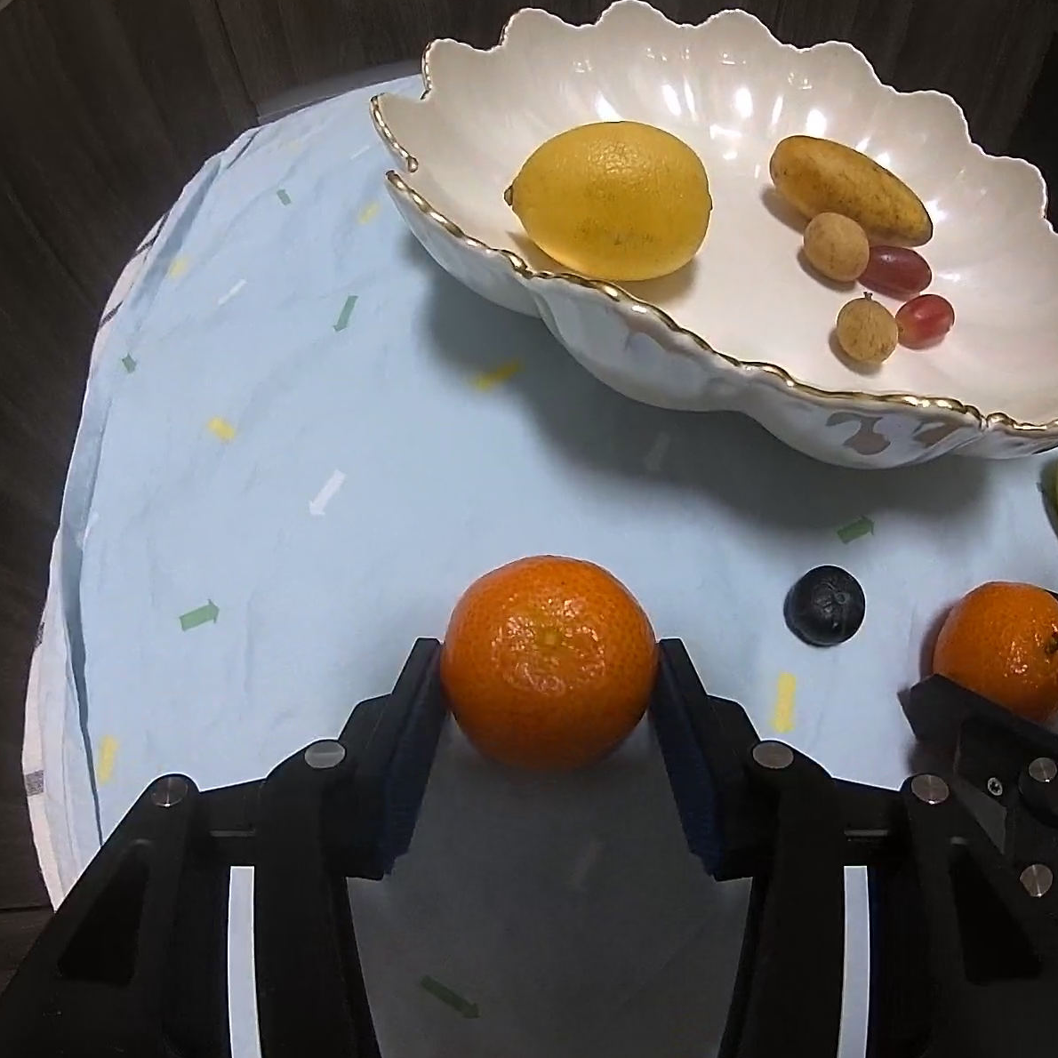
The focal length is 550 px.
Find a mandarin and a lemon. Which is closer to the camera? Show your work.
Mandarin: pixel (551, 649), depth ≈ 9.9 cm
Lemon: pixel (615, 200), depth ≈ 13.4 cm
Depths: 9.9 < 13.4
Answer: mandarin
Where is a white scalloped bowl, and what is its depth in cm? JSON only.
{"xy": [733, 332], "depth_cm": 16.5}
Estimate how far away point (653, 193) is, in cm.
13.4
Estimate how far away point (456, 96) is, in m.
0.165
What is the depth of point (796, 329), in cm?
16.6
